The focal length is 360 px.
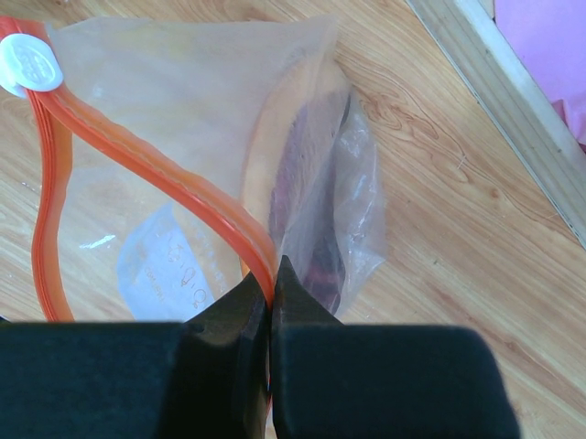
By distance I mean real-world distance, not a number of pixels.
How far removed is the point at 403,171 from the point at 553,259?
184mm

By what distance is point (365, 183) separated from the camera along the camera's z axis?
35.1 centimetres

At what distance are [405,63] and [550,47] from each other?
136 millimetres

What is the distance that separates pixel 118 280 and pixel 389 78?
318 mm

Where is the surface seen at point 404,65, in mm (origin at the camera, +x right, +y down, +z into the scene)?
(106, -142, 330)

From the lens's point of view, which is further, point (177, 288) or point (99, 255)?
point (177, 288)

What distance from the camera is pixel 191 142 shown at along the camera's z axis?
1.148ft

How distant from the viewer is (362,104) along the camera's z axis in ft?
1.088

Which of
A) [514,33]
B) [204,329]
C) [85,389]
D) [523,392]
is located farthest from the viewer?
[523,392]

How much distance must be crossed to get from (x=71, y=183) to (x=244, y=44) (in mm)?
209

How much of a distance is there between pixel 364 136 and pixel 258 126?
105 mm

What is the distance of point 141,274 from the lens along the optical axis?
0.348m

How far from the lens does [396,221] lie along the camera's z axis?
0.346m

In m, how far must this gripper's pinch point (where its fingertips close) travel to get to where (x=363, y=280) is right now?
0.221

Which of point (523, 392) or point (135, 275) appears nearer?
point (135, 275)

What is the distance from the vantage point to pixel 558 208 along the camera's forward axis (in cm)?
35.0

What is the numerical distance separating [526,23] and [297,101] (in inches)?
8.72

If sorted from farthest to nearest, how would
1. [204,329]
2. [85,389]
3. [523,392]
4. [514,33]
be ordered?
[523,392]
[514,33]
[204,329]
[85,389]

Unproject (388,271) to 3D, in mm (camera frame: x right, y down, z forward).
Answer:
(97, 53, 351)

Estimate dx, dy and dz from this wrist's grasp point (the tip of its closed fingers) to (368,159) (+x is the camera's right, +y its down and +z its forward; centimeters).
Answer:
(8.2, -7.5, 19.4)

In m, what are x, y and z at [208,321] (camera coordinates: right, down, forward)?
(-0.018, 0.023, 0.079)

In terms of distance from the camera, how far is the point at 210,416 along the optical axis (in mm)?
47

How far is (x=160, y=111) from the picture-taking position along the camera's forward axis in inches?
13.66

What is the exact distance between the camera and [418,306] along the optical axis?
1.171 ft

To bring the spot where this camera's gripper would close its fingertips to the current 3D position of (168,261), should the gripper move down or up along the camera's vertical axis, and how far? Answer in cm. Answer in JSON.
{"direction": "down", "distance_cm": 2.4}

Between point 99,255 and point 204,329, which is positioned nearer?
point 204,329

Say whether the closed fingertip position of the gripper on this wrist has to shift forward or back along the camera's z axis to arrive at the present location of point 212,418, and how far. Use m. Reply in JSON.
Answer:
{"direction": "back", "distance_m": 0.100}
